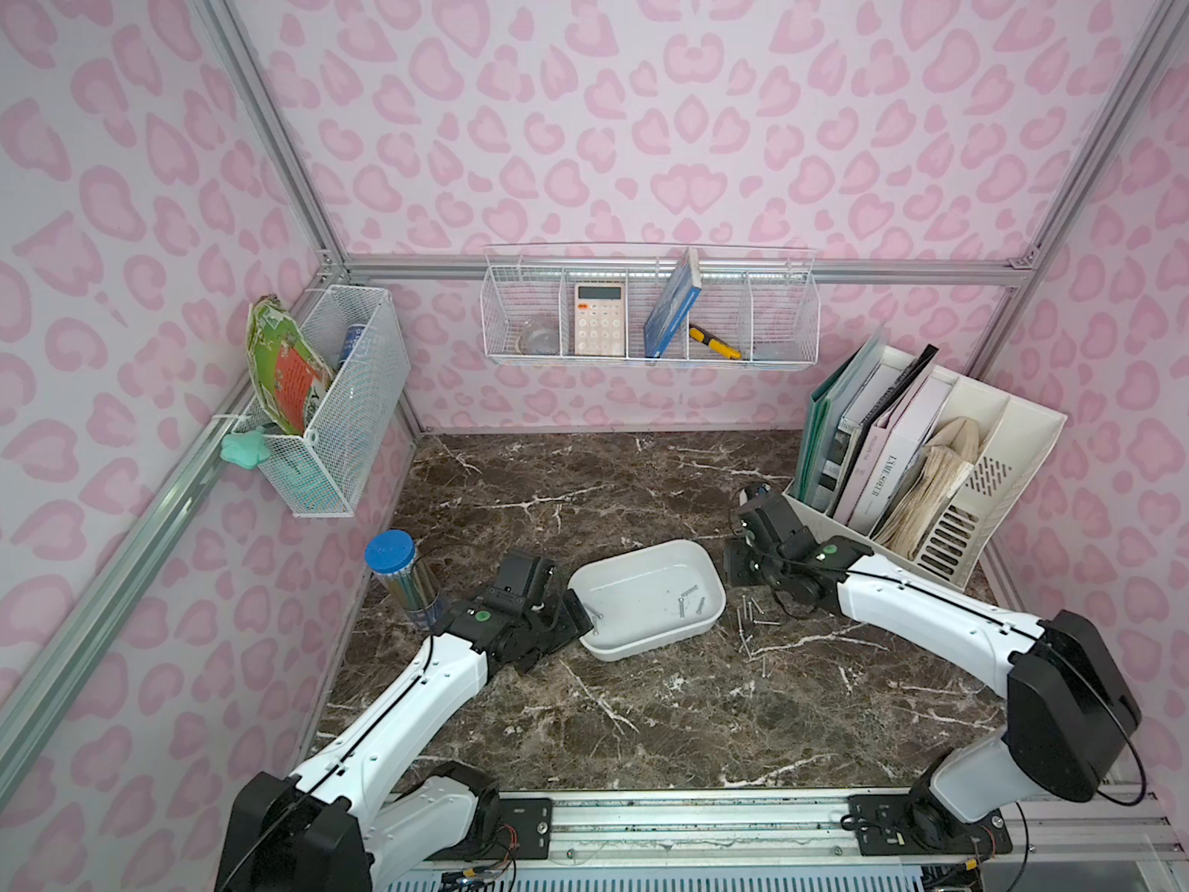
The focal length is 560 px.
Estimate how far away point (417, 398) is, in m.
1.205
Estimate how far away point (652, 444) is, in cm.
121.1
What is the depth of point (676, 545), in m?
0.960
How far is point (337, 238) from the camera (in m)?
0.929
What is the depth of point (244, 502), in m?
0.772
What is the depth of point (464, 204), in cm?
90.6
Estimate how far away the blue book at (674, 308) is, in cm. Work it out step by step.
True size ≈ 19.2 cm
Endpoints: (646, 357), (701, 258)
Size in the image = √((701 − 646)² + (357 − 258)²) = 113 px
Depth = focal length × true size ÷ size in the image = 560 × 19.2 ÷ 113 = 95.2 cm
